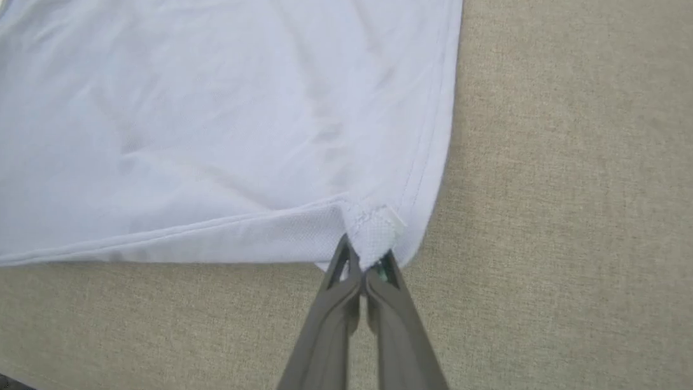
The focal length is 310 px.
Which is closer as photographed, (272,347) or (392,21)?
(272,347)

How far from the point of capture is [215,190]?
0.628ft

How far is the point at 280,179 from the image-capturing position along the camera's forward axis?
195 millimetres

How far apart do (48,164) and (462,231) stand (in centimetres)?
29.2

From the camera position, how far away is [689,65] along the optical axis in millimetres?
221

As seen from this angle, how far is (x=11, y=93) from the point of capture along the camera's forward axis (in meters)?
0.265

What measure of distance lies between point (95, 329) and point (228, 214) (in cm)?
11.6

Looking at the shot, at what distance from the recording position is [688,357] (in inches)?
5.86

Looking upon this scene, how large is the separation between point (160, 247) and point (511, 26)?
0.297 meters

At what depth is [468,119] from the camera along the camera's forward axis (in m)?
0.209

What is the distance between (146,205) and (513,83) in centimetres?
25.7

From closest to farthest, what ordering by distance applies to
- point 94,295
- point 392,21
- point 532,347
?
point 532,347
point 94,295
point 392,21

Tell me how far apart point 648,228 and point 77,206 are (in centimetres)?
35.8

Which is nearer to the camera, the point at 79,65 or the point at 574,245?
the point at 574,245

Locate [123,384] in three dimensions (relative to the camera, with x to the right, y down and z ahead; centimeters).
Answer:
(-13.2, 11.2, 18.6)

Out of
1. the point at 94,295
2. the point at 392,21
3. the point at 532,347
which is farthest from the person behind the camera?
the point at 392,21

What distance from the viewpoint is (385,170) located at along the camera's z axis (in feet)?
0.627

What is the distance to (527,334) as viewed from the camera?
0.163 metres

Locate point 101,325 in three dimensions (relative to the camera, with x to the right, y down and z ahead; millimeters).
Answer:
(-152, 81, 197)

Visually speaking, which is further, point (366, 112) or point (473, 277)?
point (366, 112)

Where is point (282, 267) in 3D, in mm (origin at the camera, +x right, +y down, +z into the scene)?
(-39, 44, 192)

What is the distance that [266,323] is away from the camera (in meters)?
0.183
